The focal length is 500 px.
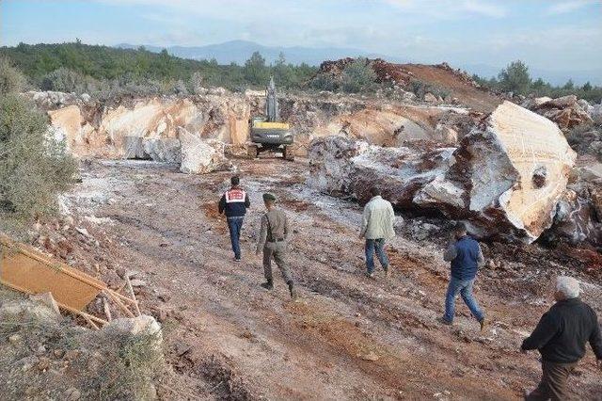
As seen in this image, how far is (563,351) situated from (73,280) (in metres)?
4.53

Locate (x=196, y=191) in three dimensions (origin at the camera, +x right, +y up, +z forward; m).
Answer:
(-2.73, 0.23, 13.10)

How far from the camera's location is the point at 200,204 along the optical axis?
461 inches

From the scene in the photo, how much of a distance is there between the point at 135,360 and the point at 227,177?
11.0 meters

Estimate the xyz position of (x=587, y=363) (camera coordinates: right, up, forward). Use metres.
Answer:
(3.20, -1.82, 5.61)

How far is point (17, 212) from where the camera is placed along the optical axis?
6562 millimetres

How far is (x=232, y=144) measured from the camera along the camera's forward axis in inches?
836

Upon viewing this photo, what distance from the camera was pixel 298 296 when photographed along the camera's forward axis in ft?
22.5

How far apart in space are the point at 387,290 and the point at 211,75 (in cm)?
3065

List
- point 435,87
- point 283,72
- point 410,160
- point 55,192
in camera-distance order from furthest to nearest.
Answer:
point 283,72 → point 435,87 → point 410,160 → point 55,192

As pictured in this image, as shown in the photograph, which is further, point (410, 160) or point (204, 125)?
point (204, 125)

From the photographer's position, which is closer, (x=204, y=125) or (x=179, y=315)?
(x=179, y=315)

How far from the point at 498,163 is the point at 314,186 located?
220 inches

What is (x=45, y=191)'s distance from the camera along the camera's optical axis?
23.1 ft

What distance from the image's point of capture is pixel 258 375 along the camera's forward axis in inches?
191

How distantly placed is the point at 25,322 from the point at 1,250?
35.4 inches

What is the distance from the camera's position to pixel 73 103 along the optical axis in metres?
19.6

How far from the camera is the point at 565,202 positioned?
30.7 feet

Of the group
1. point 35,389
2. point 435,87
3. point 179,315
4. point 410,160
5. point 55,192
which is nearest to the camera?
point 35,389

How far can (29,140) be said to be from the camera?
24.7ft

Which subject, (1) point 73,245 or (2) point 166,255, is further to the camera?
(2) point 166,255

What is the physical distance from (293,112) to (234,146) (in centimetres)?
424

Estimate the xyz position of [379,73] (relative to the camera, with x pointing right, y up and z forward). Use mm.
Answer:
(4885, 7868, 31250)
